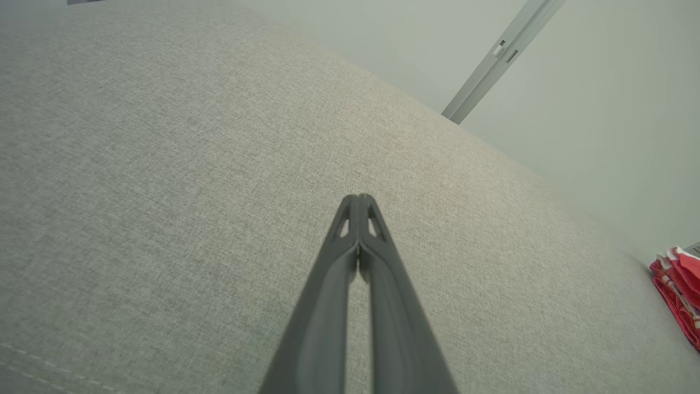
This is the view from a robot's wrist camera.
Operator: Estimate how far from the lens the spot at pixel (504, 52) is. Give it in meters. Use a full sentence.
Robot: The depth of the spot at pixel (504, 52) is 0.648 meters.
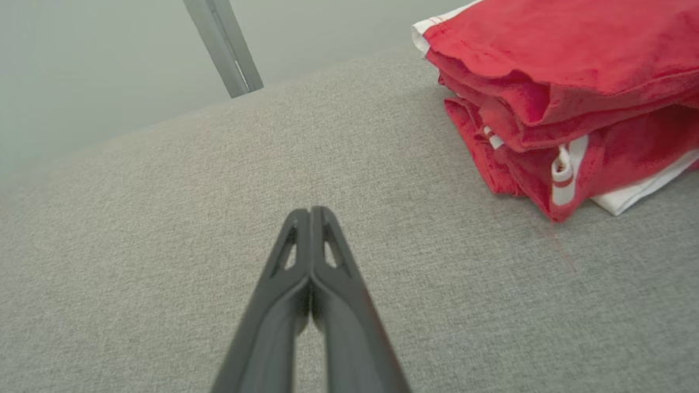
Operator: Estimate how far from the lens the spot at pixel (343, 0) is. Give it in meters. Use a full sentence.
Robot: The depth of the spot at pixel (343, 0) is 0.675 meters.
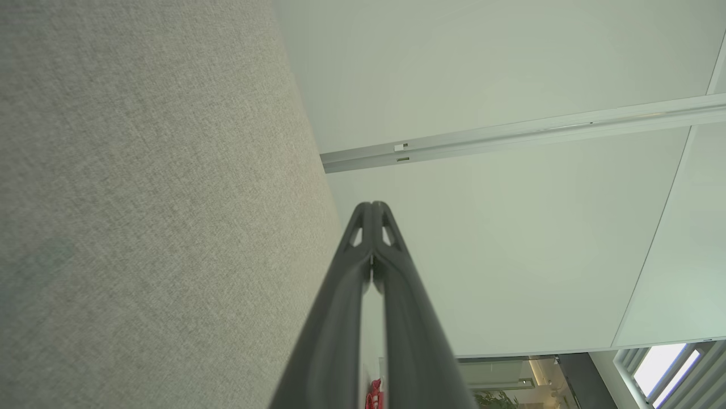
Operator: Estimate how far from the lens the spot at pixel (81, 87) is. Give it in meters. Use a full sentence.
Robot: The depth of the spot at pixel (81, 87) is 0.121 meters.
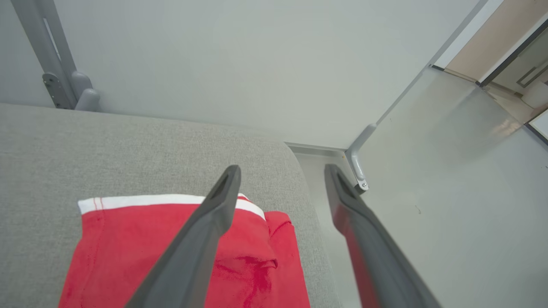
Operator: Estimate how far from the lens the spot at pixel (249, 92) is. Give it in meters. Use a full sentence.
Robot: The depth of the spot at pixel (249, 92) is 0.638 meters.
